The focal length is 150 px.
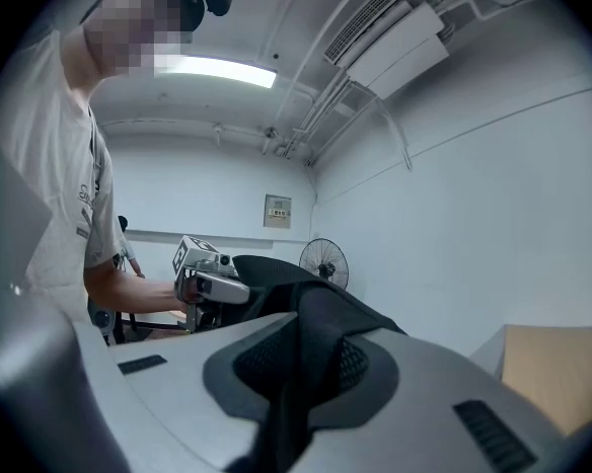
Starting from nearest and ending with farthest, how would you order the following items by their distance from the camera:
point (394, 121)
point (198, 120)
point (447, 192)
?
1. point (447, 192)
2. point (394, 121)
3. point (198, 120)

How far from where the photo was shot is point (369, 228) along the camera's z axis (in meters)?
1.609

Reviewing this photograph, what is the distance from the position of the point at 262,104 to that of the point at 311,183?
62.85 inches

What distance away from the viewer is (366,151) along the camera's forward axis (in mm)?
1664

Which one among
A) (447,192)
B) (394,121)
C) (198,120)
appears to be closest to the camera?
(447,192)

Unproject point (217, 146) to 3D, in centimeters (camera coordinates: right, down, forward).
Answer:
(-133.9, -151.2, 224.4)

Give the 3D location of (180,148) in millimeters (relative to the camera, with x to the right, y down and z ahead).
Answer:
(-1894, -1430, 2003)

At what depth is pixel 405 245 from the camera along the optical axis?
3.899ft

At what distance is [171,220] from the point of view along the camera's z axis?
192.7 centimetres

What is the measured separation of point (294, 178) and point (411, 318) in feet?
8.837

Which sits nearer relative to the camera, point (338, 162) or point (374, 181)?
point (374, 181)

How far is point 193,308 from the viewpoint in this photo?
0.722 feet

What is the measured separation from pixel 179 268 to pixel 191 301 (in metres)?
0.057

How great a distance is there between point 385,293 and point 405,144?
4.996ft

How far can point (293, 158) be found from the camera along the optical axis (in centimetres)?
276.5

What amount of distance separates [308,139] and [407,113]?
1.510m

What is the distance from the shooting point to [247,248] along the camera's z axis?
237.7 centimetres

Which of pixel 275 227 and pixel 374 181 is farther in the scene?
pixel 275 227

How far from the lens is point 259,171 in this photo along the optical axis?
2.500 metres

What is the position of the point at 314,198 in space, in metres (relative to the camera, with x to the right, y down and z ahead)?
(0.351, -0.736, 2.850)

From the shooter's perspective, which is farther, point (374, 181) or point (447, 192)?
point (374, 181)

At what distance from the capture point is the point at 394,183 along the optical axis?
1.314 meters

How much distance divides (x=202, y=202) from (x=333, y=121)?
2346 millimetres
